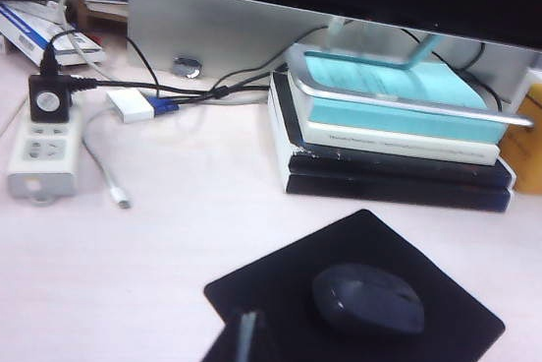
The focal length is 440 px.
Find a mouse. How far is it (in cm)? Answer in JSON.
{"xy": [367, 298], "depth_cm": 36.0}
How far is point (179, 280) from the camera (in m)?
0.376
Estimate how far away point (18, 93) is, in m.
0.552
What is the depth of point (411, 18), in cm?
51.9
